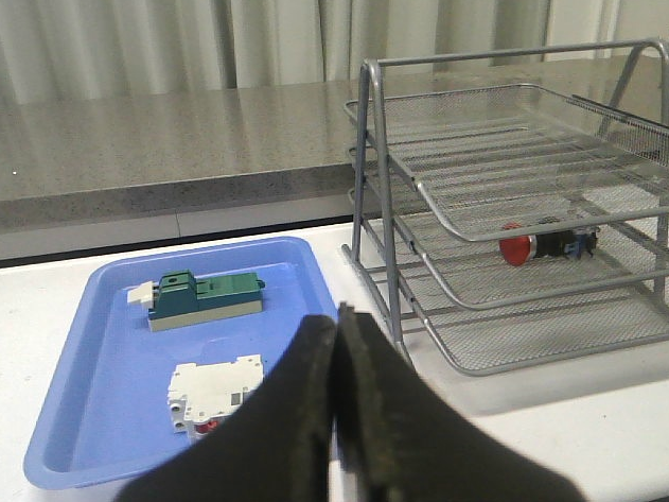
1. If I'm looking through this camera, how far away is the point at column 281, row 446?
around 7.0 centimetres
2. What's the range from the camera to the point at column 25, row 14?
around 103.6 centimetres
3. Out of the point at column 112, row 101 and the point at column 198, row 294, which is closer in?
the point at column 198, row 294
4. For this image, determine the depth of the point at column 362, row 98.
around 51.0 centimetres
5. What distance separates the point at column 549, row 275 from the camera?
around 57.8 centimetres
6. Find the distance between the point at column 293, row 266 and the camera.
around 66.0 centimetres
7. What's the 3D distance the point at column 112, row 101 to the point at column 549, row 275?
around 94.9 centimetres
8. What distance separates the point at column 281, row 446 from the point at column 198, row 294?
around 51.1 centimetres
